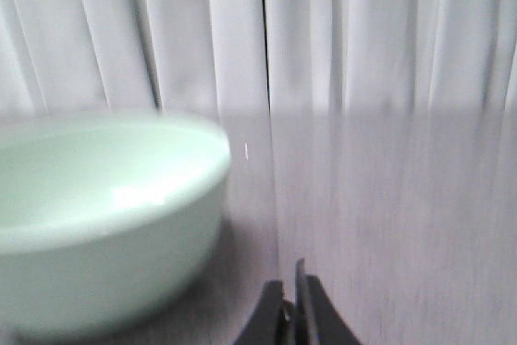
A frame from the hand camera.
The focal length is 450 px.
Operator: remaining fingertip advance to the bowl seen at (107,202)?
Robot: That'd be 269mm.
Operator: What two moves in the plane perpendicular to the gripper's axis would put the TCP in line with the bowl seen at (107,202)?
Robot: Move the gripper 159mm to the left and 79mm down.
